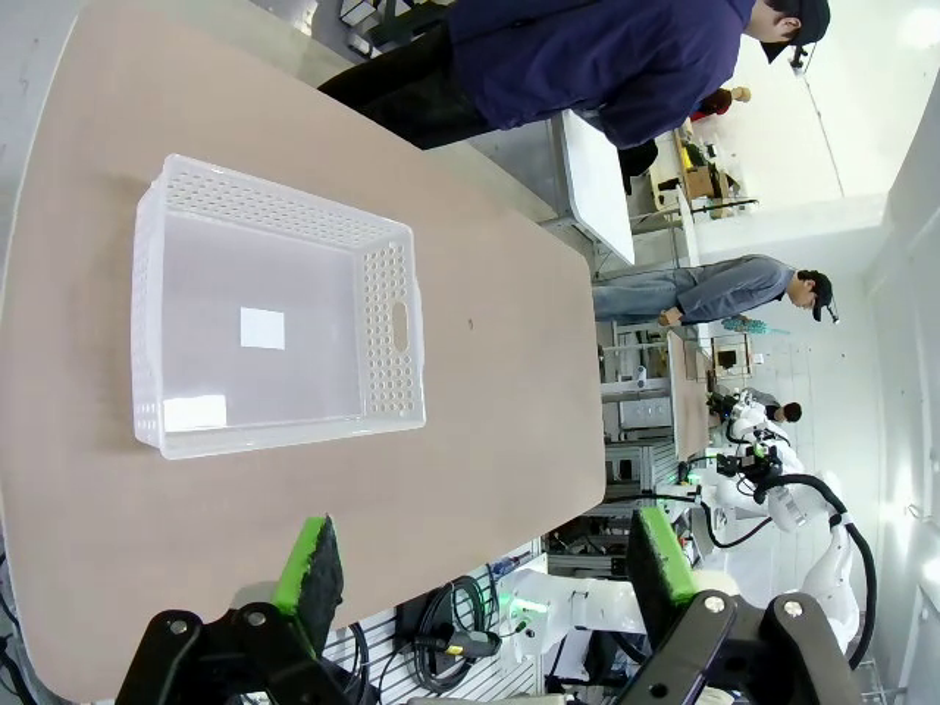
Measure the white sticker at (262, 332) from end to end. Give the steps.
Actual span ≈ 3.4 cm
Edge pixels: (262, 310), (262, 347)
Span in pixels = 347 - 310 = 37 px
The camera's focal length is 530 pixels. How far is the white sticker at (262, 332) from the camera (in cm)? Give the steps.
Distance = focal length · actual span / span in pixels = 530 · 3.4 / 37 = 48.7 cm
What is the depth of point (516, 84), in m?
0.951
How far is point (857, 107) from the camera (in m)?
2.903
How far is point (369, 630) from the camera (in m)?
0.712
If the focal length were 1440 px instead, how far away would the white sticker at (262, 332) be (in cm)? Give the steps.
Distance = focal length · actual span / span in pixels = 1440 · 3.4 / 37 = 132.3 cm
